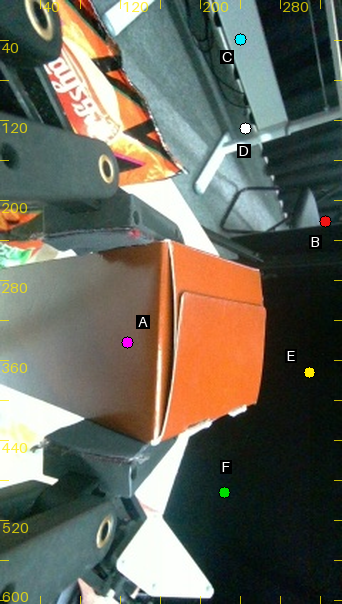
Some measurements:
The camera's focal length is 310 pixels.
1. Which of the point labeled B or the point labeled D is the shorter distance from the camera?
point labeled D
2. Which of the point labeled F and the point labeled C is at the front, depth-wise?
point labeled F
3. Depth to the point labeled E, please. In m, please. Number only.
1.22
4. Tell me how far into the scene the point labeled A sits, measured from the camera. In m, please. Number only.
0.09
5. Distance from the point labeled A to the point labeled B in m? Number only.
2.71
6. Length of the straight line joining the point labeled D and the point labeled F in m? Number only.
2.04
